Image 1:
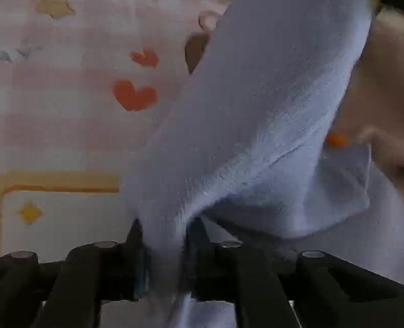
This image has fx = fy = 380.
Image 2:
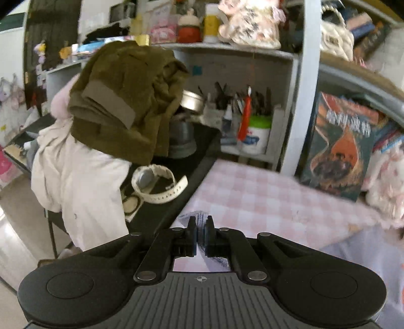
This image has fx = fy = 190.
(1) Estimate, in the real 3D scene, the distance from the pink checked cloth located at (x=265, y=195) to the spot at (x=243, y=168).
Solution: 10.8cm
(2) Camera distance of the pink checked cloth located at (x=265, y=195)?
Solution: 38.2cm
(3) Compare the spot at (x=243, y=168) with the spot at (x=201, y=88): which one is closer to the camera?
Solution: The spot at (x=243, y=168)
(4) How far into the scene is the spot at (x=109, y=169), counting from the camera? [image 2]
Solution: 29.6cm
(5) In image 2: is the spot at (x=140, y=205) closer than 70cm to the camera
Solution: Yes
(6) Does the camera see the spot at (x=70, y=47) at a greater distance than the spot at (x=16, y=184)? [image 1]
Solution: Yes
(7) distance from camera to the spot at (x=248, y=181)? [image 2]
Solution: 42.2cm
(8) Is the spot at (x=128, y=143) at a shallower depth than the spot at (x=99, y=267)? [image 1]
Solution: No
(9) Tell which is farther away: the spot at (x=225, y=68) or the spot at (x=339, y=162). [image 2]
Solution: The spot at (x=225, y=68)
